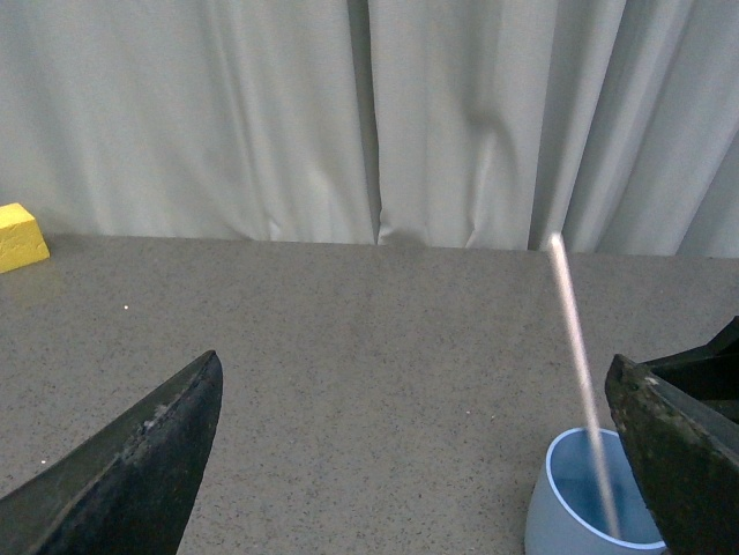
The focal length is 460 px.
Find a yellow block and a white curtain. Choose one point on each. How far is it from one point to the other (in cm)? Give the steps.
Yellow block: at (19, 236), depth: about 58.2 cm
White curtain: at (290, 115), depth: about 57.4 cm
Gap across the image: about 37.9 cm
Depth gap = 58.2 - 57.4 = 0.8 cm
Total distance = sqrt(gap across the image^2 + depth gap^2) = sqrt(37.9^2 + 0.8^2) = 37.9 cm
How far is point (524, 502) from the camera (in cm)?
37.6
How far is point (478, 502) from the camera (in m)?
0.373
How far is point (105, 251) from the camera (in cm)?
64.3
